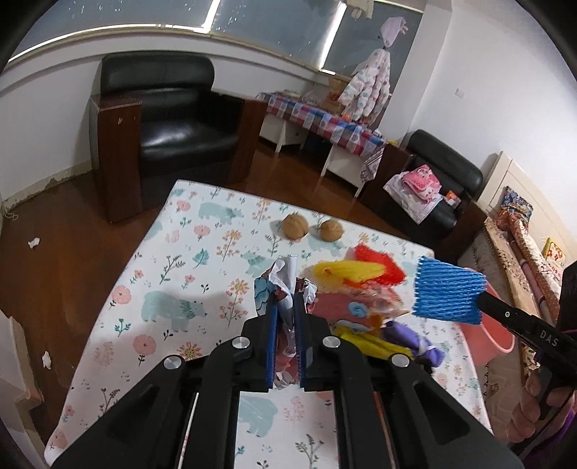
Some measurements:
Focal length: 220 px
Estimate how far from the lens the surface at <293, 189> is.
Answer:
Around 1534 millimetres.
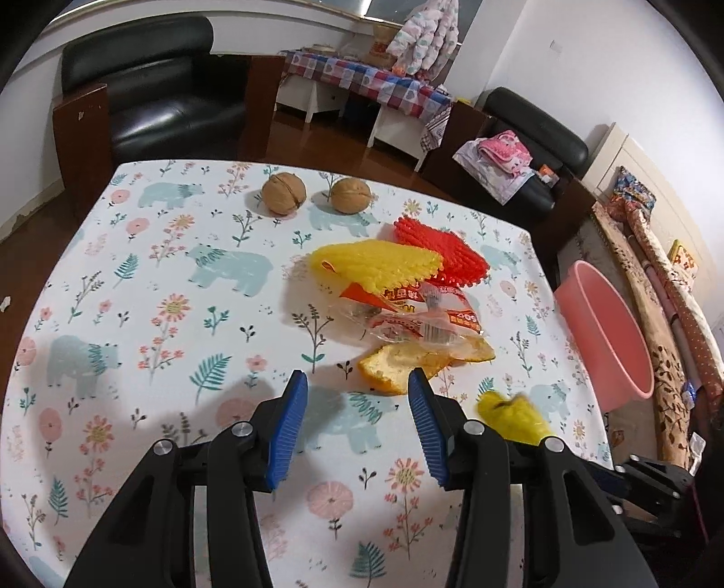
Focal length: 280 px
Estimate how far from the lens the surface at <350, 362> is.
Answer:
Around 163 millimetres.
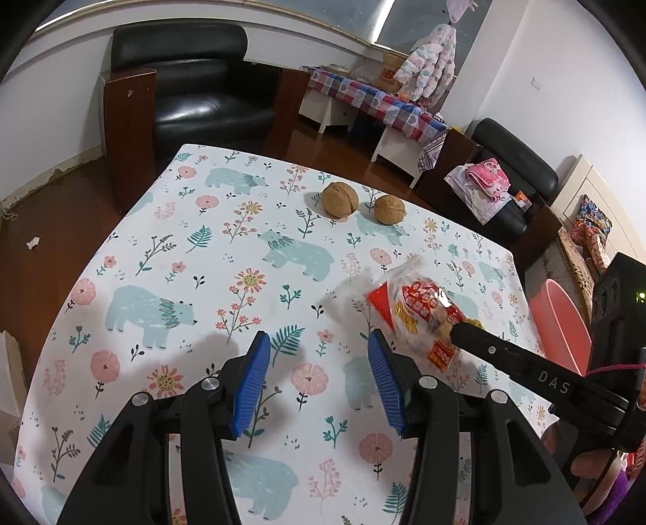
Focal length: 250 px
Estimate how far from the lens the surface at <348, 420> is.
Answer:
Around 131 millimetres.
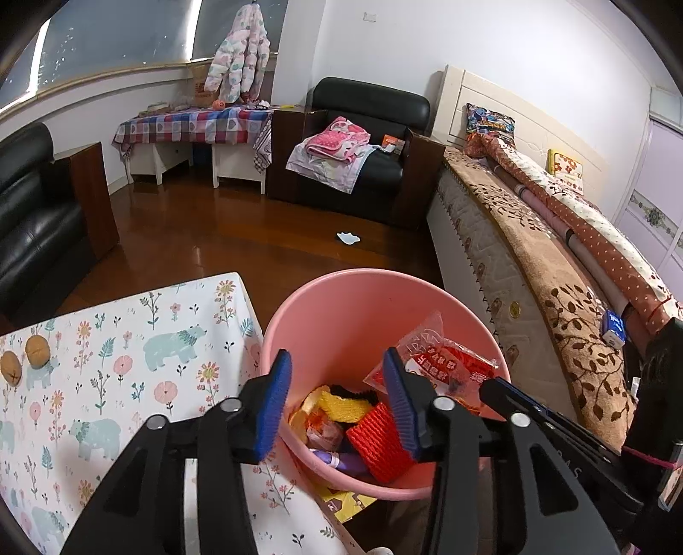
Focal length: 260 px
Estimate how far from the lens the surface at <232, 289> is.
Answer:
Around 255 millimetres.
